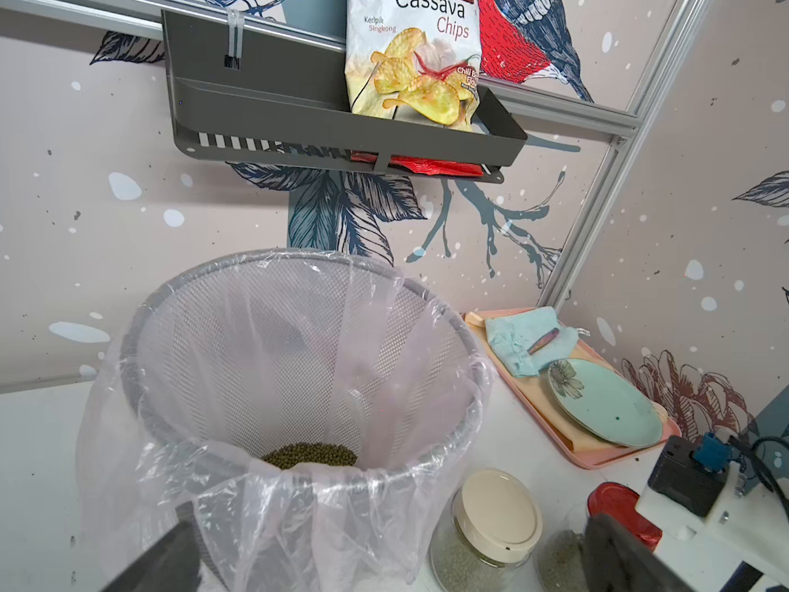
> What side-to-side motion aligns the claw with the beige-lid jar seen at (x=483, y=540) in cm?
8.7 to the right
> Tell me how to nudge the arm so it's aiming right at the red-lid jar seen at (x=559, y=570). [cm]
18.4 to the right, 31.3 down
> 30 cm forward along the gripper axis — would that still leave it short of the beige-lid jar seen at (x=483, y=540)? Answer yes or no.
no
> I need the approach-axis distance from the fingertips to the grey bin seen at (x=174, y=317). [cm] Number only.
17.9
> The grey bin seen at (x=174, y=317) on the left side of the tool? Answer yes or no.
yes
